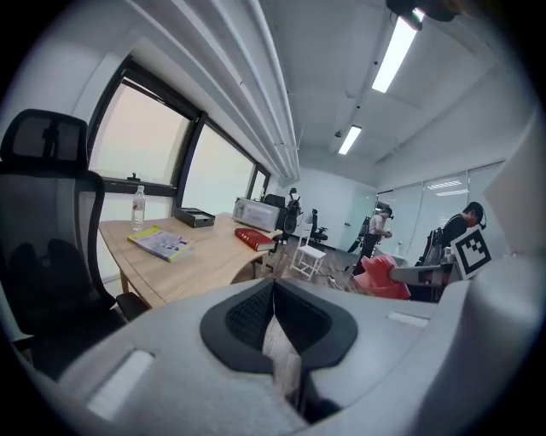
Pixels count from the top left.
**Question:** Which has the larger depth value, the spot at column 310, row 204 or the spot at column 217, row 301?
**Answer:** The spot at column 310, row 204.

**Question:** What depth would a depth sensor at the camera report for the spot at column 284, row 186? A rough figure will do. Write numbers in words.
**Answer:** Four hundred fifty centimetres.

**Question:** Is the spot at column 249, row 157 nearer to the camera than the spot at column 304, row 133, or the other way round?
**Answer:** The spot at column 249, row 157.

**Question:** camera distance: the spot at column 333, row 146 less than the spot at column 252, row 159? (yes/no)
**Answer:** No.

**Question:** Please give distance of the spot at column 249, row 157 from the spot at column 304, row 133. A rough figure will do. Write numbers in words.
**Answer:** Two hundred thirty-two centimetres.

**Question:** The spot at column 310, row 204 from the spot at column 252, row 159, distance? A rough figure will do. Write numbers in words.
**Answer:** Two hundred fifty-nine centimetres.

